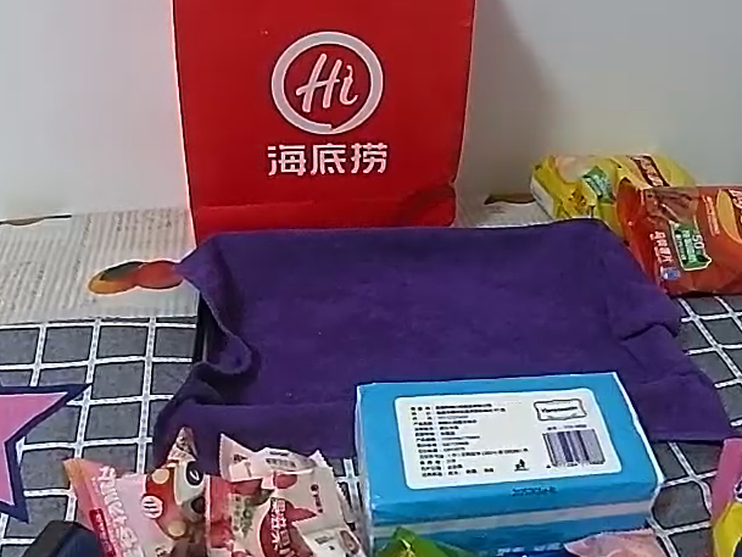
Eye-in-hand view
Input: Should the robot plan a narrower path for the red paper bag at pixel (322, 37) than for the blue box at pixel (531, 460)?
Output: No.
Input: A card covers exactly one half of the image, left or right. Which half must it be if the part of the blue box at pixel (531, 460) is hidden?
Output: Right.
